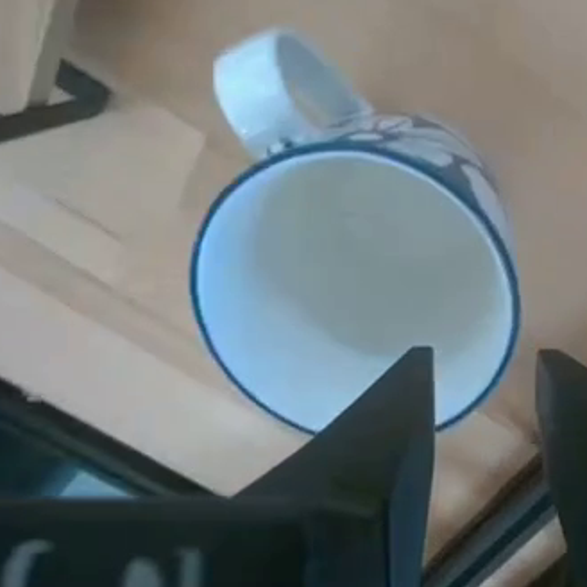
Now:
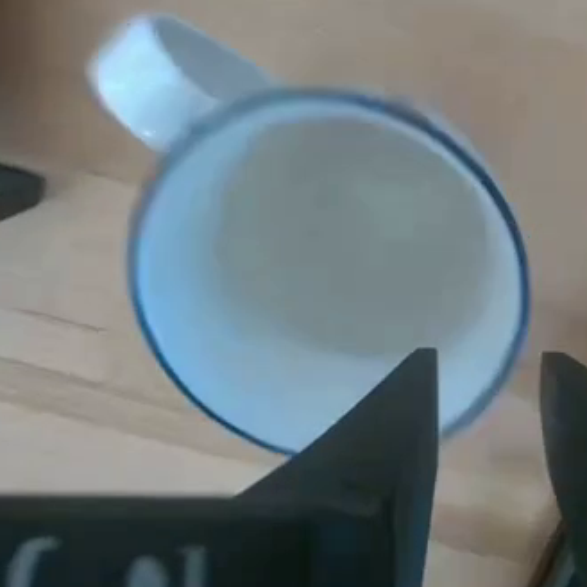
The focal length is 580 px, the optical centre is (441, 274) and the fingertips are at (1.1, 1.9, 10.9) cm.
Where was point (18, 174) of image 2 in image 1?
[92, 83]
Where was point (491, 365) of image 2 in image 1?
[477, 384]
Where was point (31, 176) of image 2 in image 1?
[102, 87]
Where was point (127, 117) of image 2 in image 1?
[230, 110]
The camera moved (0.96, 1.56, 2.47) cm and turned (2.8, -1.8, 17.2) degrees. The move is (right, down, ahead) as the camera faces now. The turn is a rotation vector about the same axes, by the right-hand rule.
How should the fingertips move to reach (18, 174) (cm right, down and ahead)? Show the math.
Same point in image 1: (92, 83)
Lens distortion: small
With the camera's turn undone = (92, 83) rotated by (-2.8, 1.8, -17.2) degrees = (84, 222)
Parallax in x = 84 - 18 = 66 px
Pixels from centre = 84 - 441 = -357 px
Depth = (focal length * move right - pixels from centre * move ahead) / parallax = (580 * 0.96 - (-357) * 2.47) / 66 = (556.8 - (-881.79)) / 66 = 1438.59 / 66 = 21.8 cm
Right of the camera ~ -16.1 cm
Down from the camera ~ -3.8 cm
Offset = (right, down, depth) - fingertips = (-16.1, -3.8, 21.8) - (1.1, 1.9, 10.9) = (-17.2, -5.7, 10.9) cm
If I closed now, would that point be between the fingertips? no
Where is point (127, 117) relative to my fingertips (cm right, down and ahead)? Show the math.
Same point in image 1: (230, 110)
Lens distortion: small
With the camera's turn undone = (230, 110) rotated by (-2.8, 1.8, -17.2) degrees = (218, 207)
Parallax in x = 218 - 127 = 91 px
Pixels from centre = 218 - 441 = -223 px
Depth = (focal length * move right - pixels from centre * move ahead) / parallax = (580 * 0.96 - (-223) * 2.47) / 91 = (556.8 - (-550.81)) / 91 = 1107.61 / 91 = 12.2 cm
Right of the camera = (x - centre x) * depth / focal length = (127 - 441) * 12.2 / 580 = -6.6 cm
Down from the camera = (y - centre y) * depth / focal length = (117 - 274) * 12.2 / 580 = -3.3 cm
Offset = (right, down, depth) - fingertips = (-6.6, -3.3, 12.2) - (1.1, 1.9, 10.9) = (-7.7, -5.2, 1.3) cm
If I closed now, would that point be between the fingertips? no
